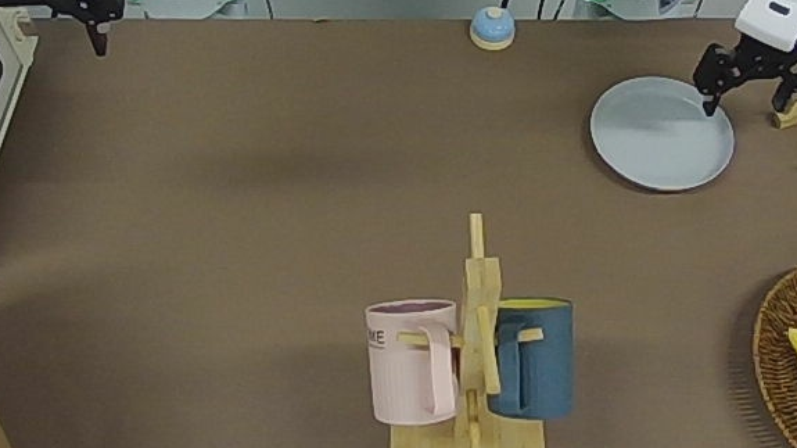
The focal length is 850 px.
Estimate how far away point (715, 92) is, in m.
1.025
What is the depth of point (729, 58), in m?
0.995
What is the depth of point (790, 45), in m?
0.879
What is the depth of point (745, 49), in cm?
98.1
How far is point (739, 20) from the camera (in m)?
0.898
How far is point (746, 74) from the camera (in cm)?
100.1
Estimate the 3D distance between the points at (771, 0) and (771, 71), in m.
0.137
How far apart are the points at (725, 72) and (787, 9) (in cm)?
14.5
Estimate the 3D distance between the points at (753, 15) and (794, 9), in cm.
4.3
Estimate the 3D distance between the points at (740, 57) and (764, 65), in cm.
3.5
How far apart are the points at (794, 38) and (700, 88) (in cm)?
15.7
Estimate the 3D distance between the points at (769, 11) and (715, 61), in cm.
10.8
